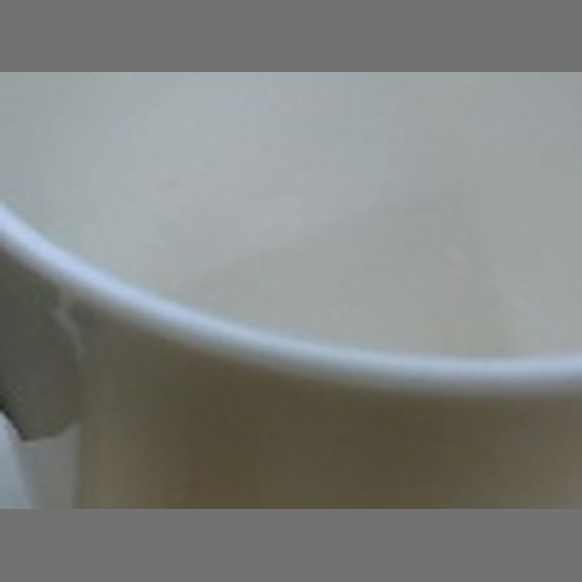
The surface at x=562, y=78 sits 11cm from the camera.
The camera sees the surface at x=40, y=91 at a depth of 10cm.
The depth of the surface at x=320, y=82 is 12cm.
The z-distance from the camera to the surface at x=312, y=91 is 12cm.
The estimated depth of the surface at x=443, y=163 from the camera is 13cm.
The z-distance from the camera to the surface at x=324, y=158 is 13cm.
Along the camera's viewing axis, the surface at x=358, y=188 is 13cm out.
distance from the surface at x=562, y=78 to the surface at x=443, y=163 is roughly 2cm
